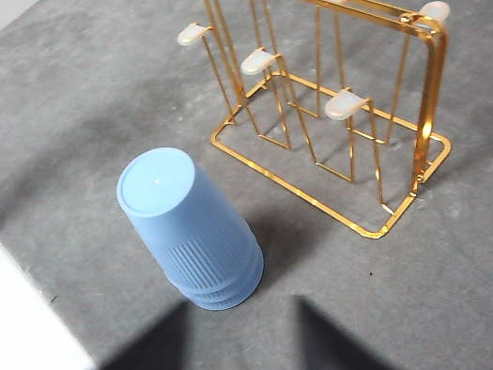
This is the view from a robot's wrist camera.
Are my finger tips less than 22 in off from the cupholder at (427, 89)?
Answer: Yes.
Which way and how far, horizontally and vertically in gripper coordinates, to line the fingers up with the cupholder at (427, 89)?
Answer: 5.1 in right, 1.7 in up.
